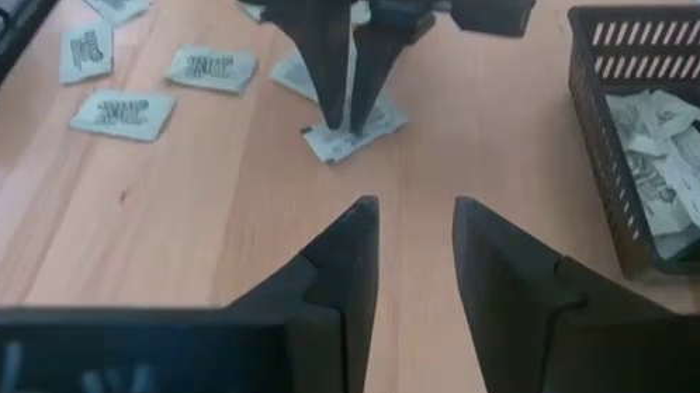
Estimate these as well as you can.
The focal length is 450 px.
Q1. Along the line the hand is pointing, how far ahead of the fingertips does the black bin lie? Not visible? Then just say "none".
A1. 140 mm

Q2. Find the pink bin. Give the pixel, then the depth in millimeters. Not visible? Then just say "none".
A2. none

